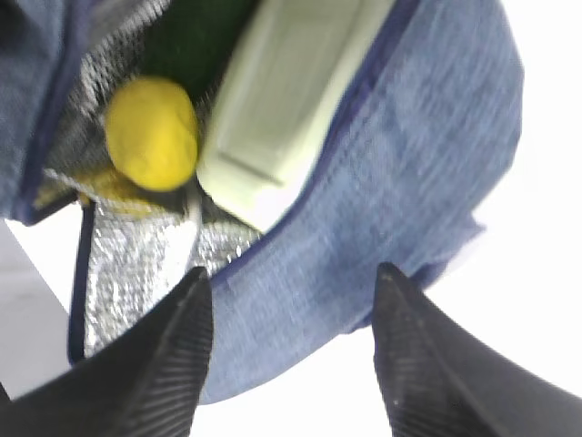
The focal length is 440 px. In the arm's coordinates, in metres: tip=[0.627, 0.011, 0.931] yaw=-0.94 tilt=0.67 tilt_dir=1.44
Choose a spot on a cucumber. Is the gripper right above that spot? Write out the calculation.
Cucumber: at (195, 41)
Going straight down, the gripper lands at: (418, 249)
Gap right in the image ≈ -0.101 m
Gap up in the image ≈ 0.115 m
Image right, in the arm's axes = (cos(yaw), sin(yaw)) = (cos(-0.94), sin(-0.94)) = (0.590, -0.808)
Image up, in the arm's axes = (-sin(yaw), cos(yaw)) = (0.808, 0.590)
Move = gap right × image right + gap up × image up = -0.101 × (0.590, -0.808) + 0.115 × (0.808, 0.590) = (0.033, 0.149) m
New position = tip + move = (0.627, 0.011) + (0.033, 0.149) = (0.660, 0.160) m
Distance to move = √(0.033² + 0.149²) = 0.153 m
Lined up (within 0.02 m)? 0.153 ≥ 0.02, so no
